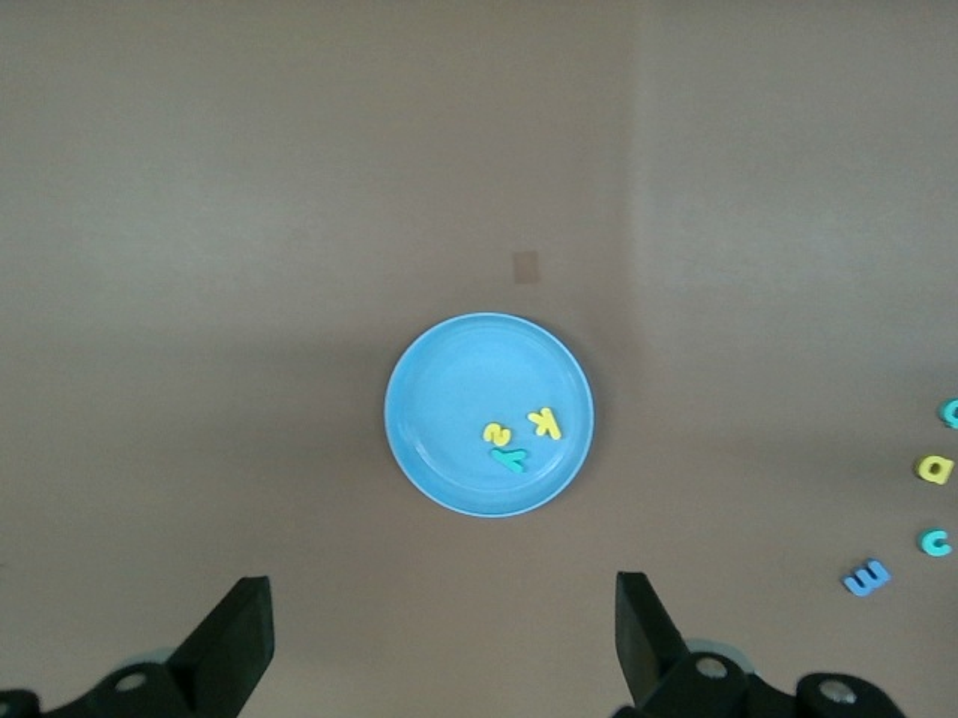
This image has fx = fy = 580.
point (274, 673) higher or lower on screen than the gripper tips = lower
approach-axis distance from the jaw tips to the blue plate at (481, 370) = 40 centimetres
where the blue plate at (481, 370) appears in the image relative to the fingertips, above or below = above
